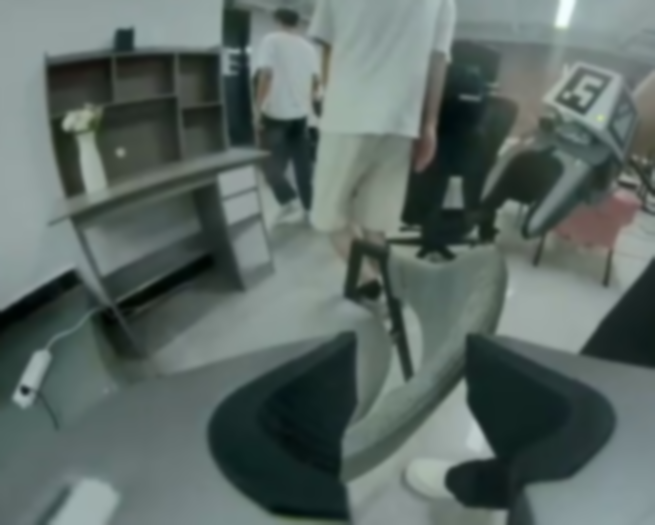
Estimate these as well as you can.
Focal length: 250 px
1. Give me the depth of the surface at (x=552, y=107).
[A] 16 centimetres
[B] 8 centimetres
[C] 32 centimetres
[A] 16 centimetres
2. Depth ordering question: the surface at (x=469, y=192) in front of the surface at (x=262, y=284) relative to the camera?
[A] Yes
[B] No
[A] Yes
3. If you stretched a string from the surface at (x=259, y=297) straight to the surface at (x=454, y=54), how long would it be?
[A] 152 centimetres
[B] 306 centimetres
[A] 152 centimetres
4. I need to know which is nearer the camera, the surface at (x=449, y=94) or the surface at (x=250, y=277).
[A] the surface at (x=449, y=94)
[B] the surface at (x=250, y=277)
[A] the surface at (x=449, y=94)
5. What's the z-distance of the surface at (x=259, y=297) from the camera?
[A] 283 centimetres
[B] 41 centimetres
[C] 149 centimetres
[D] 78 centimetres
[C] 149 centimetres
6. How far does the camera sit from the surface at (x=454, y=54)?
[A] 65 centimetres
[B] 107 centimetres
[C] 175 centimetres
[A] 65 centimetres
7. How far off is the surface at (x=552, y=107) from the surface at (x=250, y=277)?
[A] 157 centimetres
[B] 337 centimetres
[A] 157 centimetres
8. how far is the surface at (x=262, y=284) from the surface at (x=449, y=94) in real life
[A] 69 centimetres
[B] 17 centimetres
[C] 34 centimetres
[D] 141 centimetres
[D] 141 centimetres
